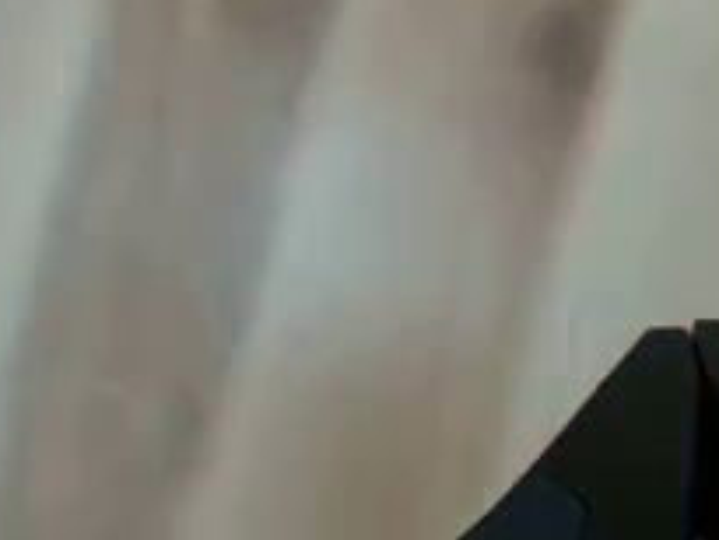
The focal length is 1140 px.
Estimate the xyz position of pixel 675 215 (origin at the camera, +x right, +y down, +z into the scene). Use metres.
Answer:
(0.049, -0.008, 0.171)

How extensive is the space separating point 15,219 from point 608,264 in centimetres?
9.4

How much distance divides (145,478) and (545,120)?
0.272 feet

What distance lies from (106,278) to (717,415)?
0.124 metres

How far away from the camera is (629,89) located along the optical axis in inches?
6.82

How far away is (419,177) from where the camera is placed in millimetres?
180

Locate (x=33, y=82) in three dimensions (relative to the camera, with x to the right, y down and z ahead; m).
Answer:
(-0.051, -0.031, 0.194)

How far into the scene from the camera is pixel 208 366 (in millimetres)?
186

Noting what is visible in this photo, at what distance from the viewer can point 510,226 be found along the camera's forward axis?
17.6cm

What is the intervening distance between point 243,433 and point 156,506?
0.057ft

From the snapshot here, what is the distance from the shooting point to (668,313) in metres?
0.171

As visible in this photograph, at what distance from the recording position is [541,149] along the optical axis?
176 millimetres

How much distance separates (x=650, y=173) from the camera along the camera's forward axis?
0.172 m

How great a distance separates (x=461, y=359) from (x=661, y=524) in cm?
11.2

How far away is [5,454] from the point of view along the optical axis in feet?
0.630

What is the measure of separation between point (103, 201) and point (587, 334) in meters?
0.079

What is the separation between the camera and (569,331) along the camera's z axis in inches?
6.85

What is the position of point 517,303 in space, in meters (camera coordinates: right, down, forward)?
(0.025, 0.005, 0.176)
